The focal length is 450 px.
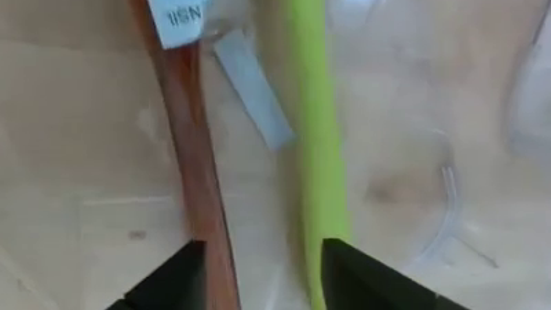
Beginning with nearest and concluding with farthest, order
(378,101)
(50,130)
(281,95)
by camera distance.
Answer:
(50,130) < (281,95) < (378,101)

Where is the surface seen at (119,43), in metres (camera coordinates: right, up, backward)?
(-0.040, 0.028, -0.110)

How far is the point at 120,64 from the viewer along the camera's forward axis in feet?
0.369

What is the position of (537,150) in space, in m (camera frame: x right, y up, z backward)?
(0.107, 0.001, -0.197)

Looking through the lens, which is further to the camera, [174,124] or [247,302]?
[247,302]

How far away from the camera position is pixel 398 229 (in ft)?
0.595

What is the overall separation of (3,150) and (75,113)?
0.068ft

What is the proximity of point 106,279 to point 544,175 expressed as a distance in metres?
0.185

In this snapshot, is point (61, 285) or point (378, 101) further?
point (378, 101)

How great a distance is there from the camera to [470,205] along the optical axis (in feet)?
0.636

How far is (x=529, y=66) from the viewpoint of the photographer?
176 millimetres

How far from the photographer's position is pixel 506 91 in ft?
0.579

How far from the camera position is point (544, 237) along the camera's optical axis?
0.226 m

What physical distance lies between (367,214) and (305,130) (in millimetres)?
50

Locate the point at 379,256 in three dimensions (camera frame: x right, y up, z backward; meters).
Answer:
(0.041, -0.041, -0.183)

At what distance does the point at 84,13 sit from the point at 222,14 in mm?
34

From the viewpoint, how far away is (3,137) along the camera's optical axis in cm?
10.6

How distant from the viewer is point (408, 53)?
0.495ft

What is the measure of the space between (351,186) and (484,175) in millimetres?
63

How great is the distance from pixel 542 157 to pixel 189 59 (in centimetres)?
16.1

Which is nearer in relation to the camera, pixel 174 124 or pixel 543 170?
pixel 174 124

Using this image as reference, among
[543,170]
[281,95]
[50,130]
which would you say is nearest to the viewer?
[50,130]

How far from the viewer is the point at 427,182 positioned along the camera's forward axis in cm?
17.8
